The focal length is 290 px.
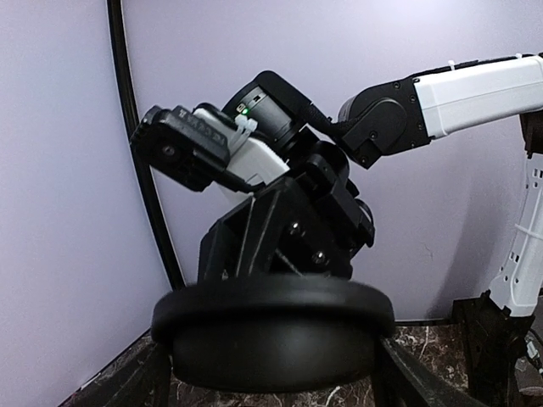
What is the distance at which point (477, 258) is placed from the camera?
18.66 inches

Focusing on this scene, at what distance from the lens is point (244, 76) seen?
1.878 feet

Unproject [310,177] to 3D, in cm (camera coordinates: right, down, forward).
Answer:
(2.5, -1.5, 15.8)

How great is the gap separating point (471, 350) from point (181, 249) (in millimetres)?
734

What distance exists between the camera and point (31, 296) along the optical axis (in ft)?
1.424

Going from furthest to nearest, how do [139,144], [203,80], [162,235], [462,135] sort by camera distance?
[162,235] > [203,80] > [462,135] > [139,144]

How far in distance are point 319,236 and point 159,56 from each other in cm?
69.8

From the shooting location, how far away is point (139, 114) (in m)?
0.714

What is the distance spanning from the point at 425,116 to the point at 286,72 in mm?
398

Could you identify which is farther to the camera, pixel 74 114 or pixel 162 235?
pixel 162 235

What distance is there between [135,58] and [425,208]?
793 millimetres

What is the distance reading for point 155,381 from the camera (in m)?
0.079

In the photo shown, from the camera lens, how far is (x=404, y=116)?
0.196 m

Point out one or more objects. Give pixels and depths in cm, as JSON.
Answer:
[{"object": "black lid", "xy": [271, 326], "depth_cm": 7.4}]

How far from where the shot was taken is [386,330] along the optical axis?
8.7 cm

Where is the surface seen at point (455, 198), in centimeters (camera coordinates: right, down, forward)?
(35.9, -1.1, 46.8)

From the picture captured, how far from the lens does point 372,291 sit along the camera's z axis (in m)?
0.083

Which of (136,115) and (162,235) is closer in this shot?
(136,115)
